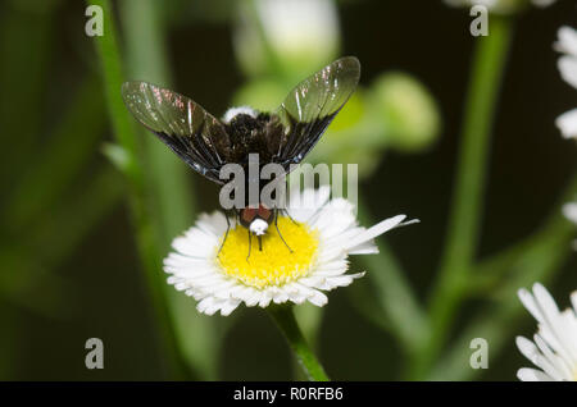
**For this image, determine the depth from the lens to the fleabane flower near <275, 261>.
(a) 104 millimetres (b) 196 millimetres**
(a)

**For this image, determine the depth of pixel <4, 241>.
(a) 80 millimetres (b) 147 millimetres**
(b)

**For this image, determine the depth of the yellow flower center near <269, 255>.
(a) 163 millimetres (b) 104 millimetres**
(b)

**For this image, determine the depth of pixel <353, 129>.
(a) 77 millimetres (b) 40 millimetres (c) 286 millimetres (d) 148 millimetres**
(d)

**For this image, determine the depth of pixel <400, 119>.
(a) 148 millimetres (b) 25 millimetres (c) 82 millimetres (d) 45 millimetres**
(a)

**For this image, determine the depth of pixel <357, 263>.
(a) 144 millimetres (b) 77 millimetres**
(a)

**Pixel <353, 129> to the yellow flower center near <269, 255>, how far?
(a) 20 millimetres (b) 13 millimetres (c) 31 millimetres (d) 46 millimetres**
(d)

